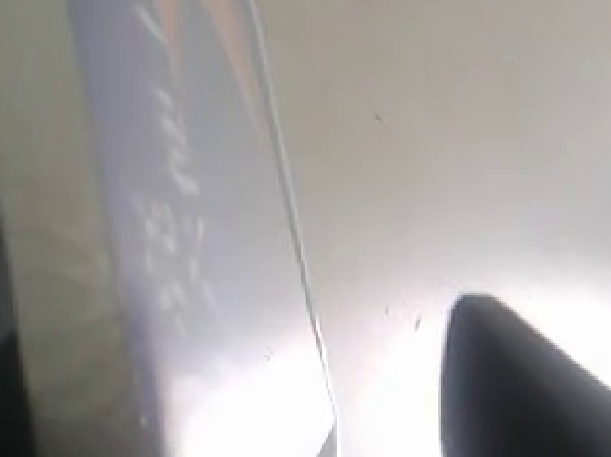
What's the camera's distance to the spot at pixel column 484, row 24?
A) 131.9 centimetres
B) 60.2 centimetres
B)
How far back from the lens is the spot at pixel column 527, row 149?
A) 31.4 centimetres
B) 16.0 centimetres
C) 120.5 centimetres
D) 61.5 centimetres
D)
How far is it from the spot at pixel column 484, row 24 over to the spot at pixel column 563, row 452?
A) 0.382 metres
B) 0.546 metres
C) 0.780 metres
B)
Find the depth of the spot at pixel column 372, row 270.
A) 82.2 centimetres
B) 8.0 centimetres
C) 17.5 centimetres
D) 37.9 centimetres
D)
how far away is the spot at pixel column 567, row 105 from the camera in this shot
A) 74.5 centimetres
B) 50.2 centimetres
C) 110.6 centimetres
A)
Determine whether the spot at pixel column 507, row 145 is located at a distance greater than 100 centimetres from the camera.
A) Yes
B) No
B)
